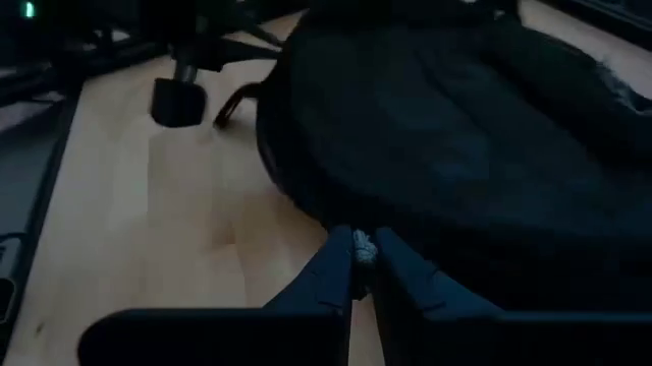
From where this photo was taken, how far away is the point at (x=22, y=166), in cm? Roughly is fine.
45
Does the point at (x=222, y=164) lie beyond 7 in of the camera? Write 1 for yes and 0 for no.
1
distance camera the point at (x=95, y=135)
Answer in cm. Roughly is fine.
46
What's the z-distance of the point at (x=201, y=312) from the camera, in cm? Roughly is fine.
4
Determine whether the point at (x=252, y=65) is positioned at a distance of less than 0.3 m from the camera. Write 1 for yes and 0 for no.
0
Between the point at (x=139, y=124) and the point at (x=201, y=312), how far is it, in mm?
508
